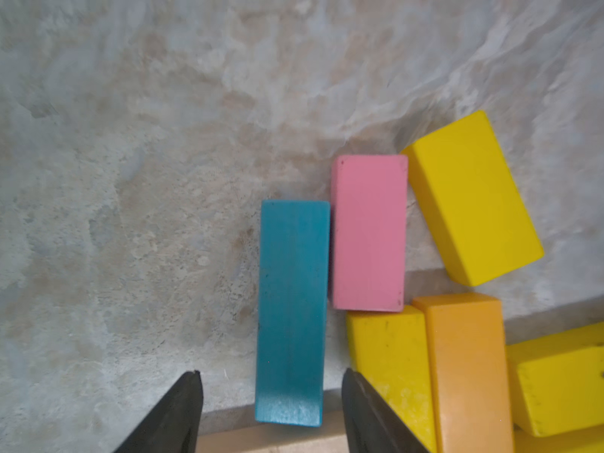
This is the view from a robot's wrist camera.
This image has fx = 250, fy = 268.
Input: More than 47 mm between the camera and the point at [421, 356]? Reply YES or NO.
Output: YES
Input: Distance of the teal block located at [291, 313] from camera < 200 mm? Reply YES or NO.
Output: YES
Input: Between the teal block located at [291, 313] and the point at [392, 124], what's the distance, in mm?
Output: 91
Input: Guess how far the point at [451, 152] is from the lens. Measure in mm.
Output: 109
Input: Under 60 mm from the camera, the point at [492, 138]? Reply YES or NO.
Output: NO
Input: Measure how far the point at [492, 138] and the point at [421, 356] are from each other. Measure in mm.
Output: 86
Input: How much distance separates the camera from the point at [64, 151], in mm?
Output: 110
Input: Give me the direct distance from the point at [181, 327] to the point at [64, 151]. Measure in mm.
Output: 97
